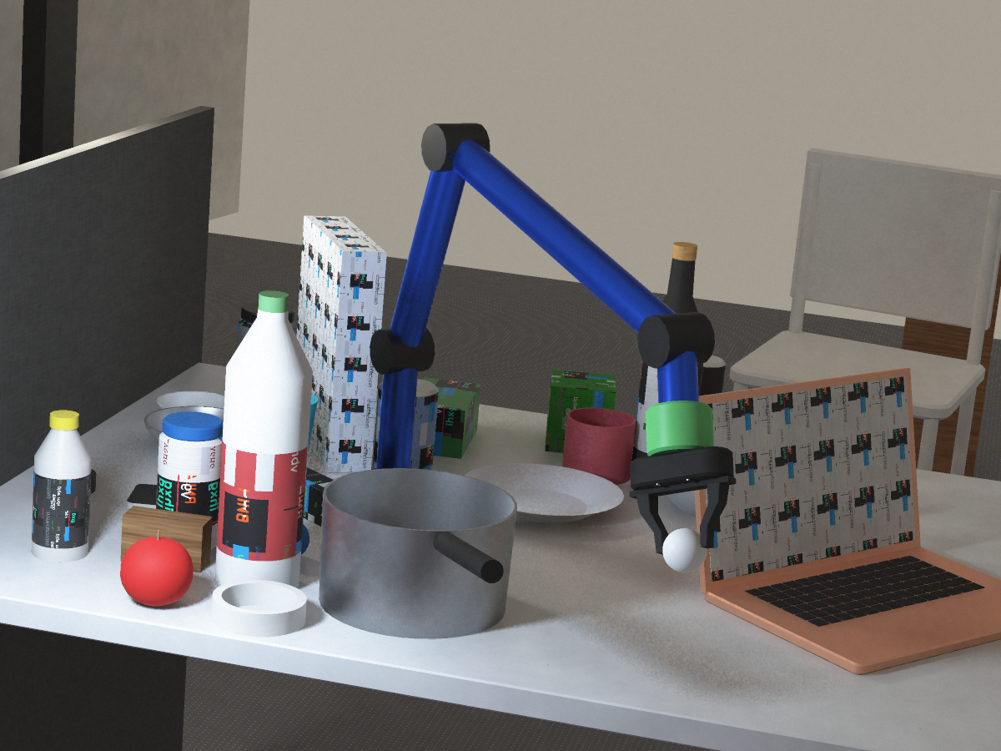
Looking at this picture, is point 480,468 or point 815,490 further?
point 480,468

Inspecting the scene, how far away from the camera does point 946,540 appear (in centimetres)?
265.3

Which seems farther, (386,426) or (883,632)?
(386,426)

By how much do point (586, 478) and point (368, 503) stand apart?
1.401 feet

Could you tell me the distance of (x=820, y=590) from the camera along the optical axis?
241.0 centimetres

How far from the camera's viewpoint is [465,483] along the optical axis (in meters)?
2.359

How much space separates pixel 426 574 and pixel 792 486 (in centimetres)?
48.3

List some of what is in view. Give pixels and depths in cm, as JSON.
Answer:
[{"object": "laptop", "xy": [836, 527], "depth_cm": 249.9}]

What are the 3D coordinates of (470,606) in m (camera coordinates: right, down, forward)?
(-0.030, 0.231, 2.222)

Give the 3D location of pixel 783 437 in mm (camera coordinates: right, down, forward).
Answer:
(313, 69, 2447)

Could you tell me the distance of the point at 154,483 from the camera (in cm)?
260.9

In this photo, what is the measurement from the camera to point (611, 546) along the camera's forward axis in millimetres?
2528

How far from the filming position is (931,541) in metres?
2.645

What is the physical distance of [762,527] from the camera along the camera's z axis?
2428mm

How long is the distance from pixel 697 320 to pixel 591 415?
2.058ft

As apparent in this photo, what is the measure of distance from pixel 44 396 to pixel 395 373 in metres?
0.432

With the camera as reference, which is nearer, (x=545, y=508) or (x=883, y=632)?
(x=883, y=632)

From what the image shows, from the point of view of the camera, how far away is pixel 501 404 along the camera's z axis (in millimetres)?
5654
